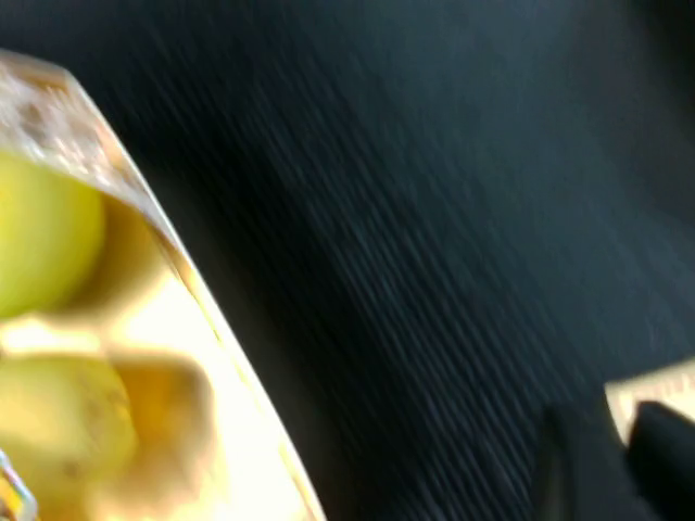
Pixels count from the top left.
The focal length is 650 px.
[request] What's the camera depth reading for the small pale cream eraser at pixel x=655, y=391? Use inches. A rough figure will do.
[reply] 8 inches from the camera.
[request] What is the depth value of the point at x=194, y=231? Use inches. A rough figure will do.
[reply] Estimated at 9 inches.
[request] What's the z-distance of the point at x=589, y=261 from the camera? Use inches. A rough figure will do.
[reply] About 8 inches.
